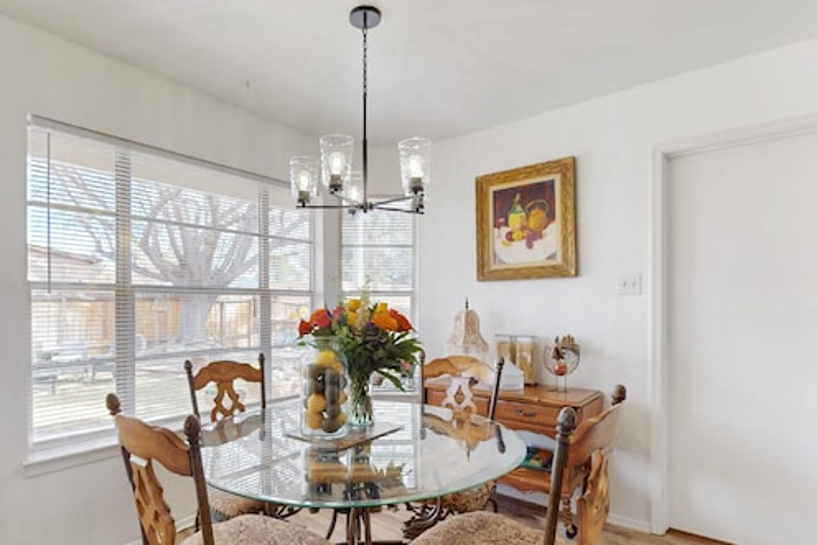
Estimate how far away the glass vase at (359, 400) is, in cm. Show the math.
Edge pixels: (361, 375), (361, 426)
True span ≈ 21.0 cm
Span in pixels = 426 − 375 = 51 px
Focal length ≈ 480 px
Depth = focal length × true span / span in pixels = 480 × 21.0 / 51 = 197.6 cm
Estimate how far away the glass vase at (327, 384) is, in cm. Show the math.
Edge pixels: (325, 336), (324, 434)
True span ≈ 36.3 cm
Span in pixels = √((325 − 324)² + (434 − 336)²) = 98 px
Depth = focal length × true span / span in pixels = 480 × 36.3 / 98 = 177.8 cm
